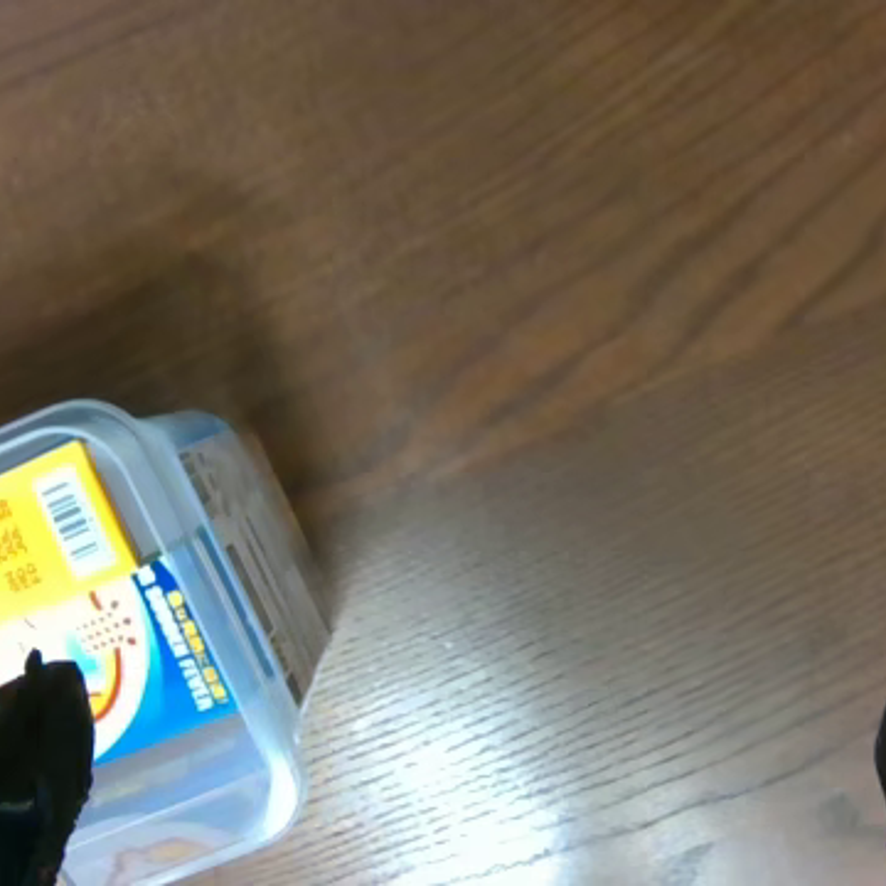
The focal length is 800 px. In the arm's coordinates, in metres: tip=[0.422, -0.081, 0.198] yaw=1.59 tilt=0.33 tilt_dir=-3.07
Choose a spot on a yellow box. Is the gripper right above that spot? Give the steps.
Yellow box: pixel (6, 550)
Going straight down, the gripper lands at: (496, 476)
Gap right in the picture ≈ -0.132 m
Gap up in the picture ≈ -0.007 m
Picture right, in the arm's axes = (cos(yaw), sin(yaw)) = (cos(1.59), sin(1.59)) = (-0.019, 1.000)
Picture up, in the arm's axes = (-sin(yaw), cos(yaw)) = (-1.000, -0.019)
Move = gap right * picture right + gap up * picture up = -0.132 * (-0.019, 1.000) + (-0.007) * (-1.000, -0.019) = (0.010, -0.132) m
Target = tip + move = (0.422, -0.081) + (0.010, -0.132) = (0.432, -0.213) m
Distance to move = sqrt(0.010^2 + (-0.132)^2) = 0.132 m
Lined up (within 0.02 m)? 0.132 >= 0.02, so no
